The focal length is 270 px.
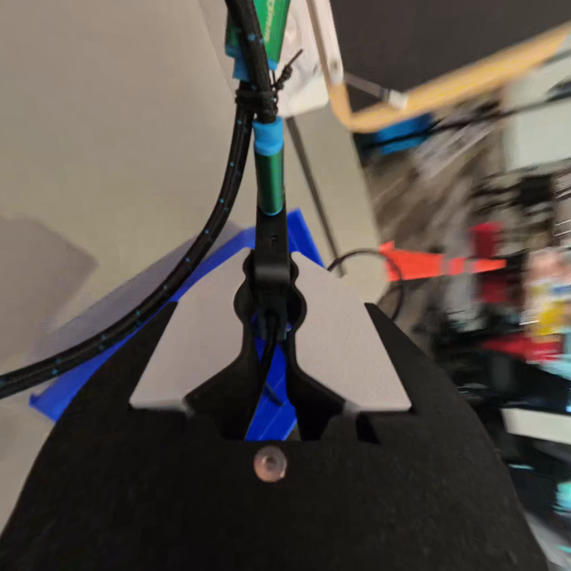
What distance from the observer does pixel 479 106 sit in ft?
5.93

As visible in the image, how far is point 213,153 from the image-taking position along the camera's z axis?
33.8 centimetres

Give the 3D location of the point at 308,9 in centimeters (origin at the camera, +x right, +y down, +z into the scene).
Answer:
(2.5, -30.3, 28.8)

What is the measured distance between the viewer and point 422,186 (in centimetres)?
257.9

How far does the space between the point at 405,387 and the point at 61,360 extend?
0.10 metres

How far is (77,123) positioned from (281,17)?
0.26 meters

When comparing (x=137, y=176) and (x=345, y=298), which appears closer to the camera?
(x=345, y=298)

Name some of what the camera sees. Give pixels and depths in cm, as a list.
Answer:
- black switch [270, 255]: 10.2 cm
- green HDMI plug [269, 182]: 9.9 cm

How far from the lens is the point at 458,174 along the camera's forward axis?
333.2cm

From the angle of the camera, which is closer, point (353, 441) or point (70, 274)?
point (353, 441)

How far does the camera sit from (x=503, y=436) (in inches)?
107.20

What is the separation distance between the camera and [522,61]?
28.2 cm

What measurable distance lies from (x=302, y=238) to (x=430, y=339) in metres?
3.05

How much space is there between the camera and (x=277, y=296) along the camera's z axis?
0.10 metres

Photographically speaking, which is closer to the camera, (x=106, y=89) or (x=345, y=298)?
(x=345, y=298)

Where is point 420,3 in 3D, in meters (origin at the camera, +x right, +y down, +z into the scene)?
(0.134, -0.282, 0.268)

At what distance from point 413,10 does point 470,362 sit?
2751 millimetres

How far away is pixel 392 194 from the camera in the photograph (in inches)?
84.78
